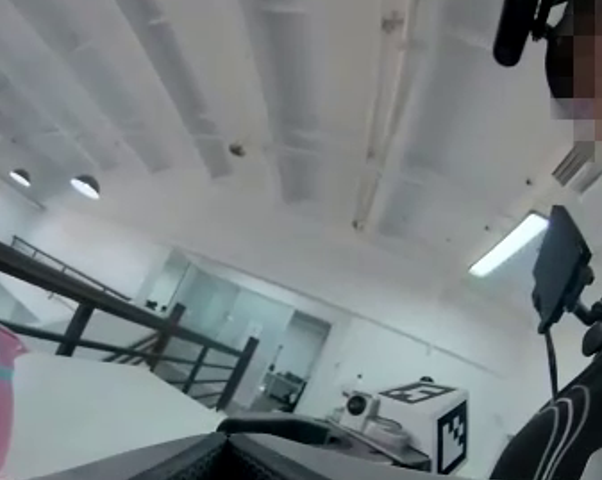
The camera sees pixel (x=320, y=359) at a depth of 5.23 metres.
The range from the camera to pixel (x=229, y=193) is 4.94 metres.
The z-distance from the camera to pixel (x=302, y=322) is 5.88 metres.
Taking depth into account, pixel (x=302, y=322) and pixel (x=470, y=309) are 3.30 metres apart.
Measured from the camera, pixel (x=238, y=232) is 4.57 metres away.
